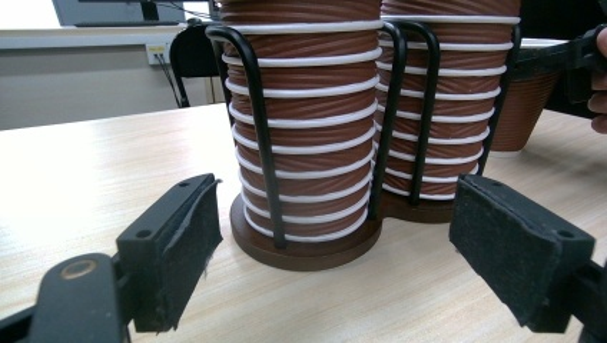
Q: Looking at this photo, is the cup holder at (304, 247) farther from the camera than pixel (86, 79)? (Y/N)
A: N
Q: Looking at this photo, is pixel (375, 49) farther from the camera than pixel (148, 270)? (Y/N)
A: Y
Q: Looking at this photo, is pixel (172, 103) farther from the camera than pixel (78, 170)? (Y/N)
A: Y
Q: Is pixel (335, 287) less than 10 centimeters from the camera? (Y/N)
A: N
